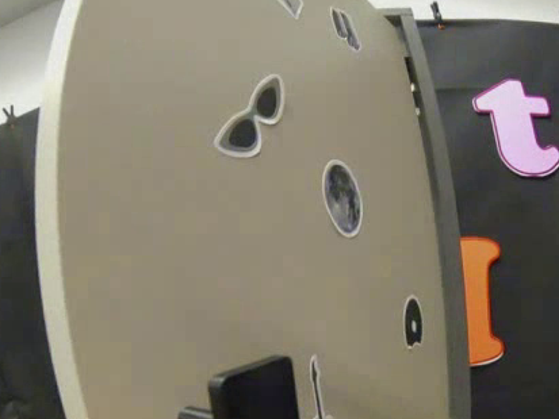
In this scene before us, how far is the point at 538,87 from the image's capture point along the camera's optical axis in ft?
2.842

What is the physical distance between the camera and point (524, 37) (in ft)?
2.973

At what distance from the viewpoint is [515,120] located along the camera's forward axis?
34.15 inches

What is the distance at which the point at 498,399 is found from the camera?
2.448 ft

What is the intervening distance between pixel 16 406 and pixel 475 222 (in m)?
1.207

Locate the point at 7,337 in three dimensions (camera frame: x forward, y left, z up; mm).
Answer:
(953, 716, -320)

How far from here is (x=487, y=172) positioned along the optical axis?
86.6 cm

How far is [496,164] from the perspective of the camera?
2.832 ft

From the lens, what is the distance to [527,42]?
2.956 feet

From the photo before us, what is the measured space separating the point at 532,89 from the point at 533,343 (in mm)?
651

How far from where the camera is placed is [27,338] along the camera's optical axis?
94.5 cm

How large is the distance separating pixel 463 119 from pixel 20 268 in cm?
112.5

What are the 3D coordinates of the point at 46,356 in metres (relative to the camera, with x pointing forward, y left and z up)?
(0.923, 0.580, -0.366)

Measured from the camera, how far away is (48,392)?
0.900 m

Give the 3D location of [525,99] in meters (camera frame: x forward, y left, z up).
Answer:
(0.868, -0.528, 0.323)
